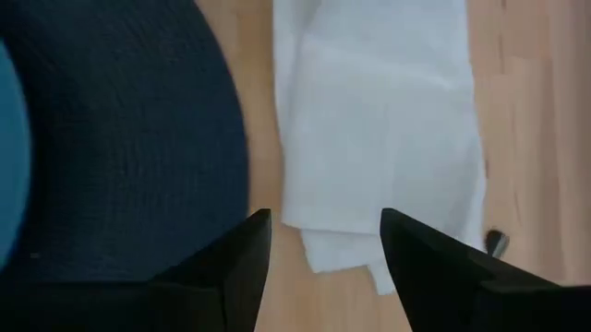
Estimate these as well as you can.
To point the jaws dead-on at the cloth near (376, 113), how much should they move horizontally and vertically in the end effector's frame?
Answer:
right 1.8in / up 0.7in
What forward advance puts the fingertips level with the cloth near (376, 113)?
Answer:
4.5in
